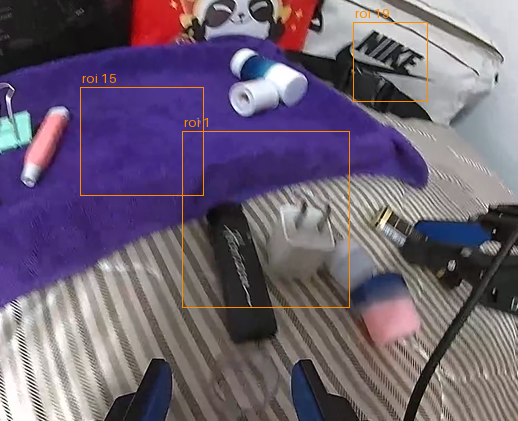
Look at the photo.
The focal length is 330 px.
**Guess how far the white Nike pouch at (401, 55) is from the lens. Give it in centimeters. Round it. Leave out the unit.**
39

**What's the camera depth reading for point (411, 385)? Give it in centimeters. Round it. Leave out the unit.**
16

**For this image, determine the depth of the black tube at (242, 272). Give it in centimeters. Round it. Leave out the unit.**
17

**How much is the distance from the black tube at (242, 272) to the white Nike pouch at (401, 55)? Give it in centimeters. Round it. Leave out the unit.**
41

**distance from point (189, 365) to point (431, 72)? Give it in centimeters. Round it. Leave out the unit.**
48

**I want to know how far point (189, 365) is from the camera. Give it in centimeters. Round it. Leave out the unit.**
14

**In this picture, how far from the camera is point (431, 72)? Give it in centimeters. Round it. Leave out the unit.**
40

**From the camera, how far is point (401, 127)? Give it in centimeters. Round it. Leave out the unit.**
40

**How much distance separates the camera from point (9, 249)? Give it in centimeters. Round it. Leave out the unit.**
12

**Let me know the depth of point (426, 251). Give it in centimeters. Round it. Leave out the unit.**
20

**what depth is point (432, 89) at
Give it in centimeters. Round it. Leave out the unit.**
41

